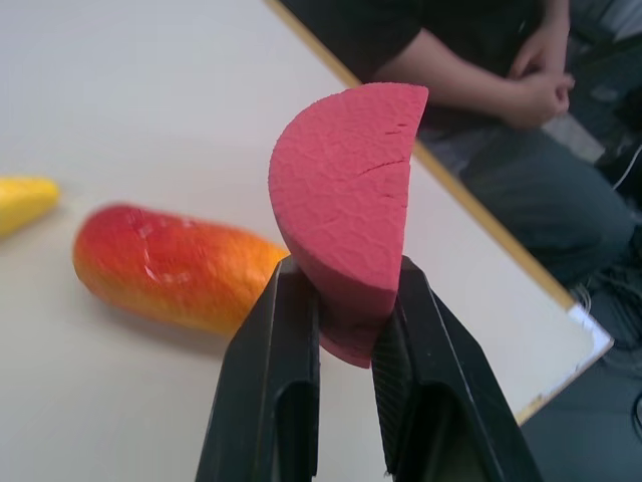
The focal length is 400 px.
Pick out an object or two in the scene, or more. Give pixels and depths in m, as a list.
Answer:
- pink half-disc [345,211]: 0.067 m

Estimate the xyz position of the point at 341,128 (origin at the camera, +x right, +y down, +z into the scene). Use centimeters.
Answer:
(0.5, -2.2, 7.7)

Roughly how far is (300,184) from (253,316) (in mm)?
25

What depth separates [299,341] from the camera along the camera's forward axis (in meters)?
0.061

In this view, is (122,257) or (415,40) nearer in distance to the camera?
(122,257)

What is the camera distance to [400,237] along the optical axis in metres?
0.065

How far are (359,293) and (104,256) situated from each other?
0.152 m

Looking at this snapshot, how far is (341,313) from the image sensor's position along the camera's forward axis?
0.234ft

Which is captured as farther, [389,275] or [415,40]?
[415,40]

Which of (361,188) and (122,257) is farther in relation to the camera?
(122,257)

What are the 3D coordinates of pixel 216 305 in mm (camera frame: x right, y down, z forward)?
(-44, 29, 176)

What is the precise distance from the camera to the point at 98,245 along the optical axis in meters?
0.178

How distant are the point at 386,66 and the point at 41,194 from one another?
508 mm

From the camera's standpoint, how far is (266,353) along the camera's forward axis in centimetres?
6.1

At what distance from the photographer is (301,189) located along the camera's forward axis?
0.071 meters

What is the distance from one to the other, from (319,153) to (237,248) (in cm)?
11.8

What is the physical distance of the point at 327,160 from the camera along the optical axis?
0.073 meters

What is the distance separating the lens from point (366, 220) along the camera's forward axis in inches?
2.59
